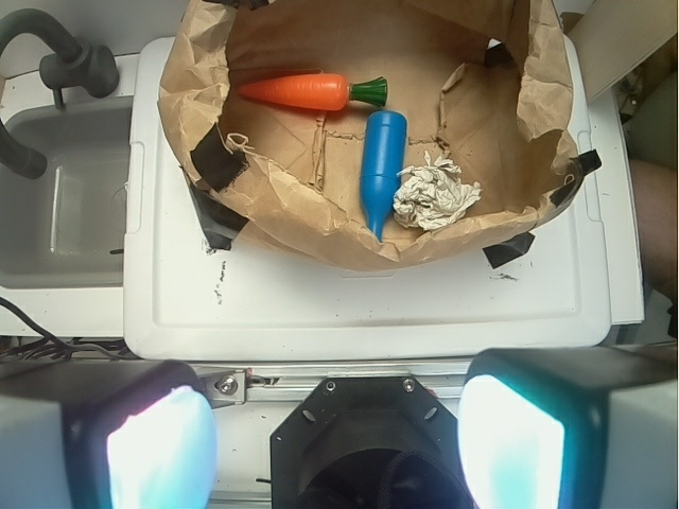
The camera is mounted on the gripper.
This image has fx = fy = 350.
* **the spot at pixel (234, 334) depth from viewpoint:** 28.6 cm
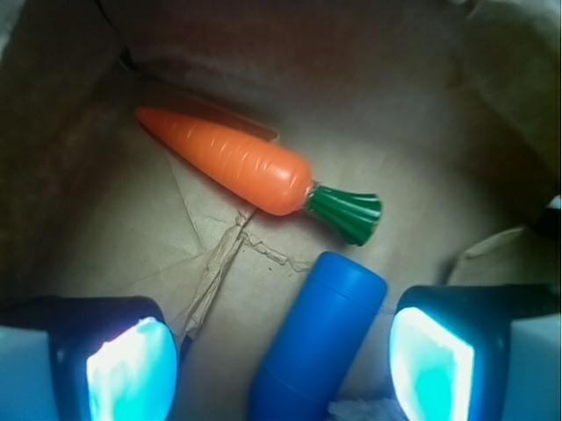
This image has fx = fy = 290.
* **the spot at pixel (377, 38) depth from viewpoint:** 11.6 cm
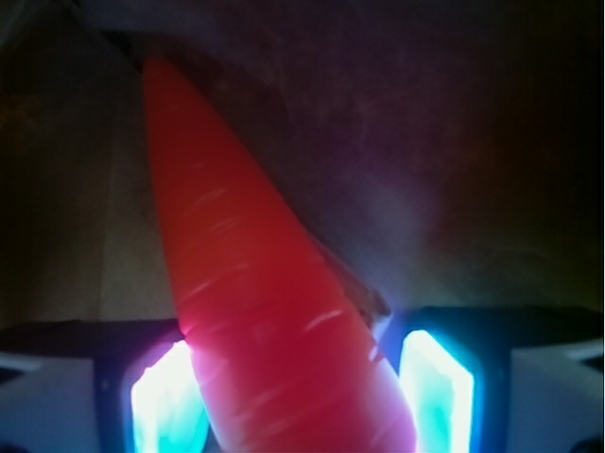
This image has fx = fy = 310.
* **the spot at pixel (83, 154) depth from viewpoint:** 7.7 cm
